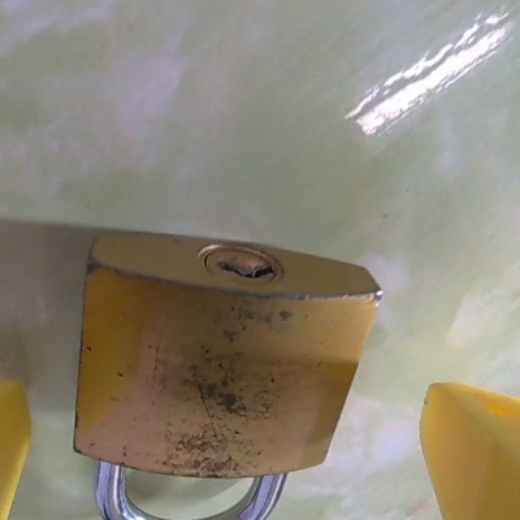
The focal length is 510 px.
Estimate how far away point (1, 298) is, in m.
0.091
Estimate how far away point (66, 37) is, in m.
0.075
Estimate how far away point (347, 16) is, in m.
0.078
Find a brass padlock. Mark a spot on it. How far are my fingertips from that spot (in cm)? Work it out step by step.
Where the fingertips would meet: at (224, 375), depth ≈ 9.5 cm
Brass padlock: at (225, 378), depth ≈ 8.2 cm
Ahead = object depth − fingertip depth = 8.2 − 9.5 = -1.3 cm
Right of the fingertips ≈ 0.0 cm
Down from the fingertips ≈ -0.3 cm
Total distance = √(ahead² + right² + down²) = √((-1.3)² + 0.0² + (-0.3)²) = 1.3 cm
